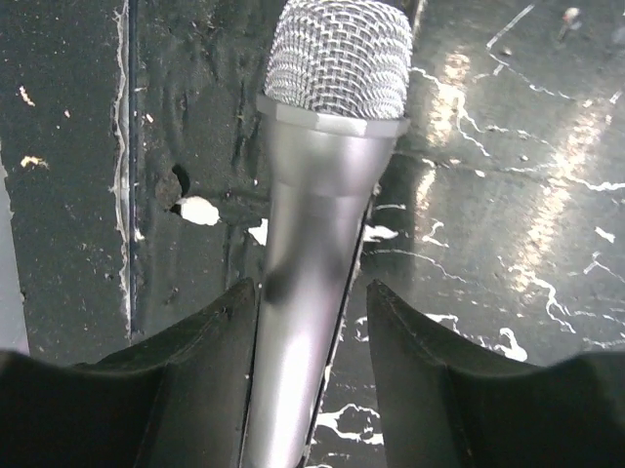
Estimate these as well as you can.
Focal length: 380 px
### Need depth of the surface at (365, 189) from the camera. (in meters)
About 0.130 m.

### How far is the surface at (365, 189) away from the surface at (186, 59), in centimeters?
About 8.3 cm.

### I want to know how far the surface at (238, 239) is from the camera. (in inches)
About 6.6 in.

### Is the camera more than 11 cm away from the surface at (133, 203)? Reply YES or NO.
YES.

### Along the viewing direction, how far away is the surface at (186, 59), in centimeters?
About 14.1 cm.

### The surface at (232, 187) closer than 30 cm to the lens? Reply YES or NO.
YES.

